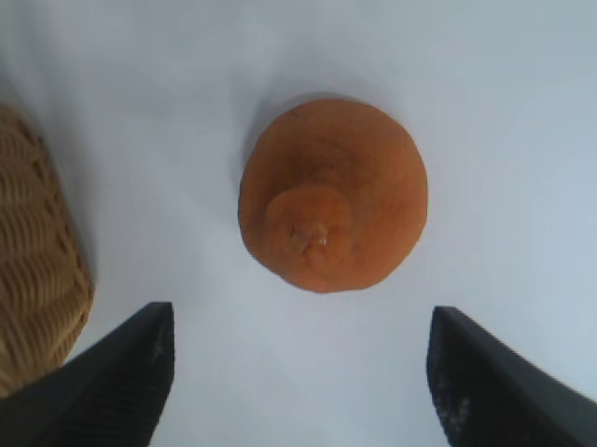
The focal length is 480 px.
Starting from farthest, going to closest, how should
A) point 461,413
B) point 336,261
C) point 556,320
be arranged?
point 556,320 → point 336,261 → point 461,413

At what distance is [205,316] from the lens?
264mm

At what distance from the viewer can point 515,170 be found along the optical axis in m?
0.213

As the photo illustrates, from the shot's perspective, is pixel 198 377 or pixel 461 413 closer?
pixel 461 413

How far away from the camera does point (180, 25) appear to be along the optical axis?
0.228m

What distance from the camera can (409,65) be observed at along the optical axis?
0.210 m

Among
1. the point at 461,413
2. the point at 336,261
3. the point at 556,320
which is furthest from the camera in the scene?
the point at 556,320

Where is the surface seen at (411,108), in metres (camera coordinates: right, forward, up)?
(0.049, 0.214, 0.049)

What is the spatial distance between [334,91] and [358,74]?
1.3 cm

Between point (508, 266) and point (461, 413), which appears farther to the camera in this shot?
point (508, 266)

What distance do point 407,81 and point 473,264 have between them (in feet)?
0.295

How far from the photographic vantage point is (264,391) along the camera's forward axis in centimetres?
26.8

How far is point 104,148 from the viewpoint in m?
0.253

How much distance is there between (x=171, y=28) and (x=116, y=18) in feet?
0.096

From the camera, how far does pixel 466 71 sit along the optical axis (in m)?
0.206

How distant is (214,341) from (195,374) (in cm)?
2.6

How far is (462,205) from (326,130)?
0.251 feet

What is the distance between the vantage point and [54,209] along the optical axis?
25.2cm

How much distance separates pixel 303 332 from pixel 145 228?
102mm

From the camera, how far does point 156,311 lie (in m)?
0.109

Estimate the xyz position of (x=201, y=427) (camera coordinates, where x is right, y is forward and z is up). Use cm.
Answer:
(-5.9, 28.3, -12.4)

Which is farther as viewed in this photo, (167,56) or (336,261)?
(167,56)

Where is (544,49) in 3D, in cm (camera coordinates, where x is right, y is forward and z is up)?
(9.9, 19.9, 6.9)
